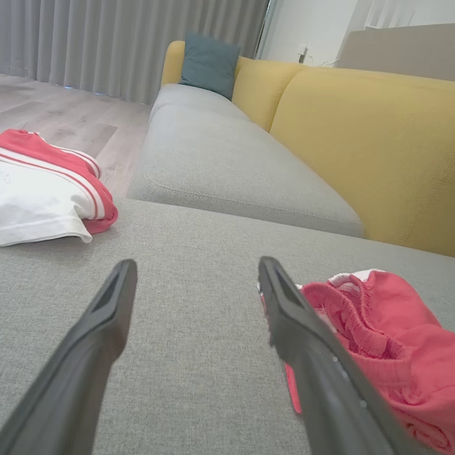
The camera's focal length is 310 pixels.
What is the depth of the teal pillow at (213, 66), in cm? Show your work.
True span ≈ 43.5 cm
Edge pixels: (184, 59), (235, 72)
Apparent span = √((235 − 184)² + (72 − 59)²) = 53 px
Depth = focal length × true span / apparent span = 310 × 43.5 / 53 = 254.4 cm
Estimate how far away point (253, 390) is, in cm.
22.7
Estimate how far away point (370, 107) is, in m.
0.860
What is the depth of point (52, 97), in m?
2.747
